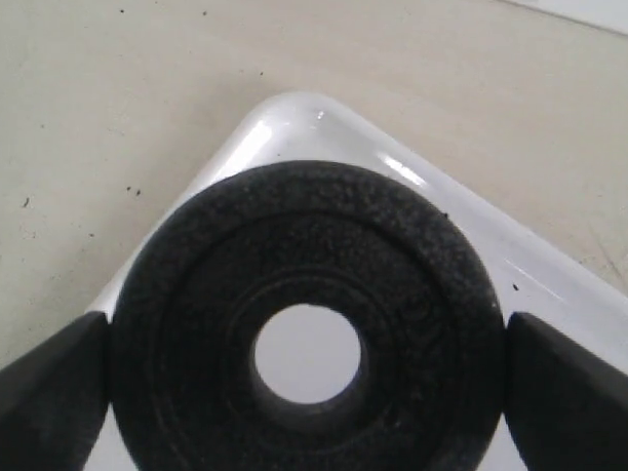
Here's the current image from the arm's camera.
> How far does the camera sit from the black plate at (192, 297) in inches? Number only.
4.1
> please estimate depth for point (269, 291)
Answer in inches. Number only.
4.2
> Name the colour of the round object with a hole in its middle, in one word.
Black
> In this picture, how far from the camera is point (389, 422) in inches? Number only.
4.1
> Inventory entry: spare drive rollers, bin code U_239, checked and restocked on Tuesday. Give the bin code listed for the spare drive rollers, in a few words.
U_239
> Which is the more faraway one, point (361, 258) or point (413, 115)?
point (413, 115)
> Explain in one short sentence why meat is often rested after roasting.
Resting lets the juices settle back into the meat so it stays moist when cut.
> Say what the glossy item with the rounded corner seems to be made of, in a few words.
Smooth, shiny plastic
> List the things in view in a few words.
Black ring-shaped disc, white tray, beige surface, dark gripper fingers
